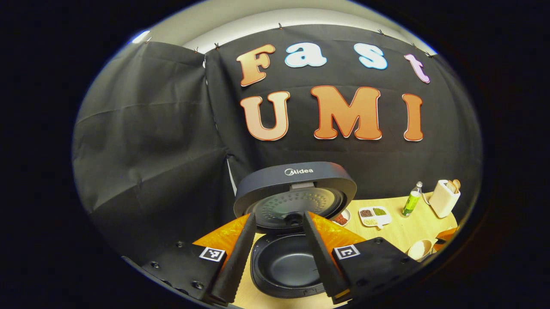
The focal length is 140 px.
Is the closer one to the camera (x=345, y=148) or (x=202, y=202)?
(x=345, y=148)

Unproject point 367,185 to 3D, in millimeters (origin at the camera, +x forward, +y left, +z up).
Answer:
(628, -514, -185)

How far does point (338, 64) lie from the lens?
1.664 ft

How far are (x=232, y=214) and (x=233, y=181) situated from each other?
34.0cm

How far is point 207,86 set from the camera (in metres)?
0.875

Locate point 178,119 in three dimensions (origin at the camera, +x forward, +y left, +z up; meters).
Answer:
(0.620, 0.558, 0.241)

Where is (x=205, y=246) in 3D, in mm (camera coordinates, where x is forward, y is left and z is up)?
(69, 51, -74)

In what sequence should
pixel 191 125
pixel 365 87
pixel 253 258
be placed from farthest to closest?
1. pixel 191 125
2. pixel 365 87
3. pixel 253 258

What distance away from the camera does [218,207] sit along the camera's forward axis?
90.4cm

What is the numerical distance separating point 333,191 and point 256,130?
0.712 metres

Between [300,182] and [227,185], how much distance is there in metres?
0.972

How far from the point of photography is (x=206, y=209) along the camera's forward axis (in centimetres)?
77.8

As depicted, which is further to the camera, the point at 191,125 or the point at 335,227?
the point at 191,125

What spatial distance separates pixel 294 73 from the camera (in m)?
0.626

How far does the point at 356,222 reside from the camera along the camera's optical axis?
464 mm

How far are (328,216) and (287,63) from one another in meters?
0.843

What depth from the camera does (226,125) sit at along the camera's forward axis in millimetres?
946

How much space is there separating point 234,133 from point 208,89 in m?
0.478

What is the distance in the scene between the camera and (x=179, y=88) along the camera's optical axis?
2.022 feet

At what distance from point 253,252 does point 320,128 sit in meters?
0.639

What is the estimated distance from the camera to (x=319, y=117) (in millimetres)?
631

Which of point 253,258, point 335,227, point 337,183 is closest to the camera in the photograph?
point 335,227

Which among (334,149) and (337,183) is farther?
(334,149)
